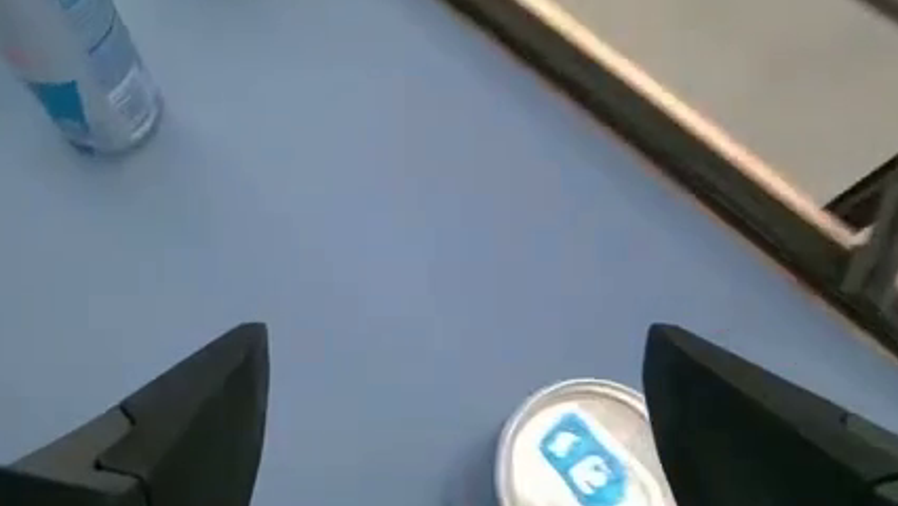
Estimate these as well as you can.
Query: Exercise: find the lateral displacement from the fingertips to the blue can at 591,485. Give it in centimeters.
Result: 3.8 right
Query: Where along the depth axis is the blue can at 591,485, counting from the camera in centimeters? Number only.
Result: 17.4
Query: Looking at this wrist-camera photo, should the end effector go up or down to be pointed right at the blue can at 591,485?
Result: down
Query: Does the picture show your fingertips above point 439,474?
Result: yes
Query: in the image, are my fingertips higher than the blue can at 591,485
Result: yes
